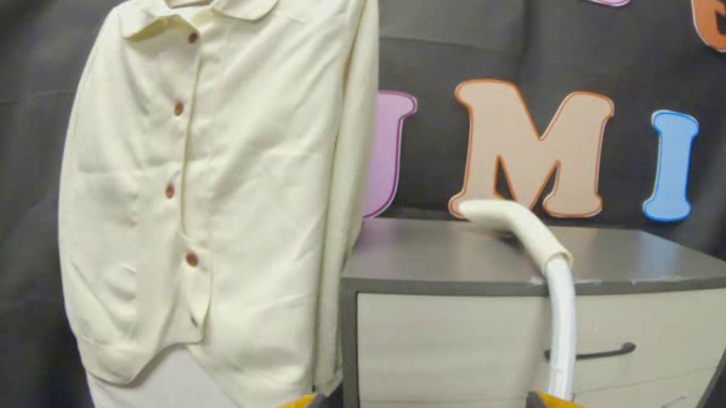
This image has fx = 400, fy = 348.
What's the distance between the cream button-up shirt located at (215,181) and the low cabinet located at (488,398), in cm? A rough figure will do. -> around 40 cm
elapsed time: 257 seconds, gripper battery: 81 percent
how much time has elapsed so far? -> 257 seconds have elapsed.
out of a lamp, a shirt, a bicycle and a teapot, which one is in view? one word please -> shirt
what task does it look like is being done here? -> probably steaming a shirt
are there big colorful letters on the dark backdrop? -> yes, there are
Which one is closer up, the surface at (536,367) or the point located at (519,232)? -> the surface at (536,367)
